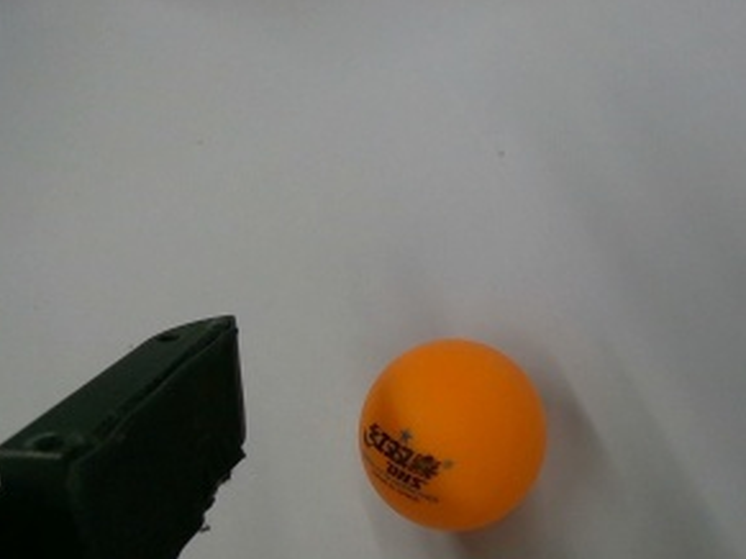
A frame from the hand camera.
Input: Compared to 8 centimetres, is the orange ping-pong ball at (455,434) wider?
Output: no
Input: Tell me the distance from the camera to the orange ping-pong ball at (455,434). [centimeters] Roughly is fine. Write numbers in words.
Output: ten centimetres
